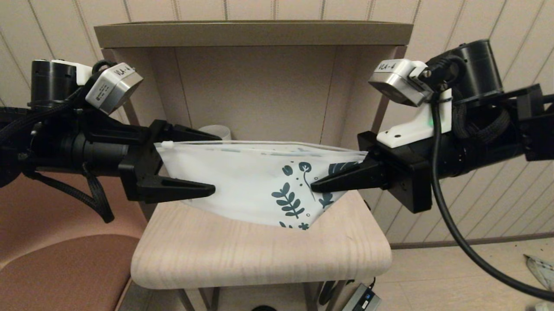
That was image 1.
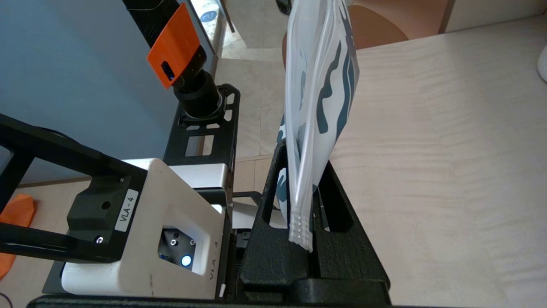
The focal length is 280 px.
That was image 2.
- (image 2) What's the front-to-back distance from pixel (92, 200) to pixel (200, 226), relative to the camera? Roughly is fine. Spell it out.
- fifteen centimetres
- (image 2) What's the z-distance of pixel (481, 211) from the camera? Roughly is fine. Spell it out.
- twenty-seven centimetres
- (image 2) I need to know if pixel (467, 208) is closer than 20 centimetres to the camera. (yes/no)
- no
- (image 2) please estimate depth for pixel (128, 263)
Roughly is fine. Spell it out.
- twenty-five centimetres
